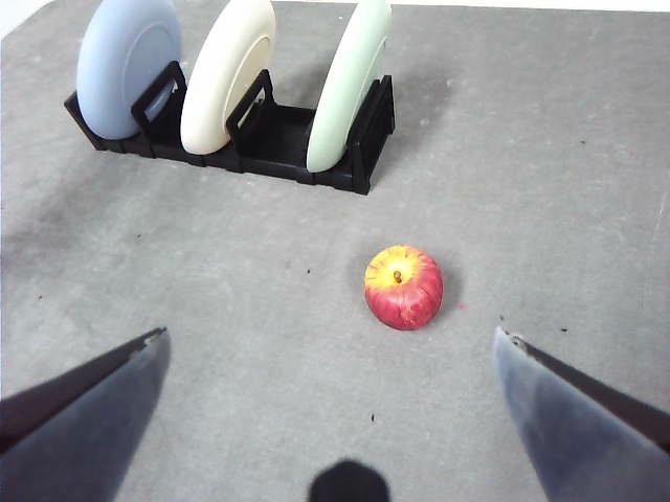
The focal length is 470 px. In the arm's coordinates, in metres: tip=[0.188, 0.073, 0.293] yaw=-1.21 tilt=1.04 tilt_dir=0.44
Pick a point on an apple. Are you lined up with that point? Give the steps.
Apple: pixel (403, 288)
Going straight down, the gripper lands: below the picture
Error right in the picture: about 0.026 m
Error up in the picture: about 0.156 m
Picture right, in the arm's axes = (cos(yaw), sin(yaw)) = (cos(-1.21), sin(-1.21)) = (0.353, -0.936)
Picture up, in the arm's axes = (-sin(yaw), cos(yaw)) = (0.936, 0.353)
Move = error right * picture right + error up * picture up = 0.026 * (0.353, -0.936) + 0.156 * (0.936, 0.353) = (0.155, 0.031) m
New position = tip + move = (0.188, 0.073) + (0.155, 0.031) = (0.343, 0.104) m
Distance to move = sqrt(0.155^2 + 0.031^2) = 0.158 m
Lined up (within 0.02 m)? 0.158 >= 0.02, so no
